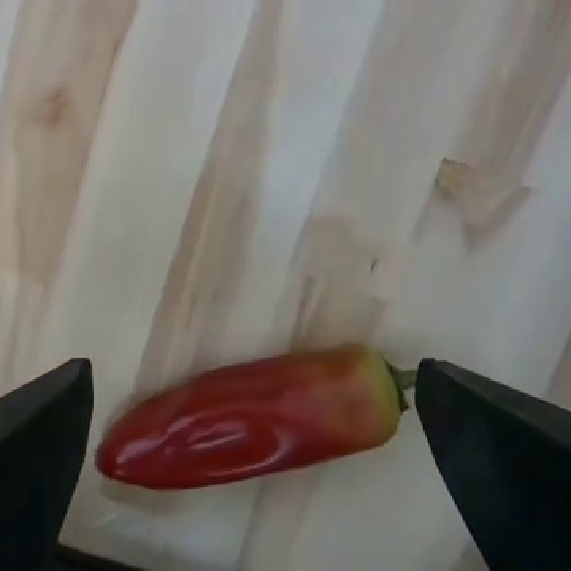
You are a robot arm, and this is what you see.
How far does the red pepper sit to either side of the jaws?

1.6 centimetres to the right

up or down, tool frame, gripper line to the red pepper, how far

5.1 centimetres down

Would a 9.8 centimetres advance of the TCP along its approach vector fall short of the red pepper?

no

